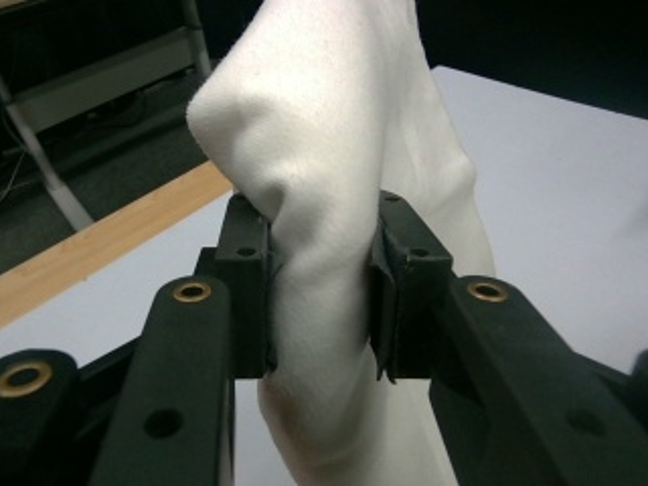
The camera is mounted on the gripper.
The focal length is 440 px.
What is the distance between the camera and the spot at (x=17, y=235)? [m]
Estimated at 1.529 m.
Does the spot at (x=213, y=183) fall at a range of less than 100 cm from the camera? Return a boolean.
true
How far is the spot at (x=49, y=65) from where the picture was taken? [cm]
Its depth is about 156.9 cm.
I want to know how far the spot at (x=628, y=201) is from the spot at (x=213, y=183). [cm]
Close to 44.9 cm.
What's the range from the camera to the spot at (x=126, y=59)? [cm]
About 159.7 cm from the camera.
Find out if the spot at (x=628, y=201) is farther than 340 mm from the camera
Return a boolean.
true
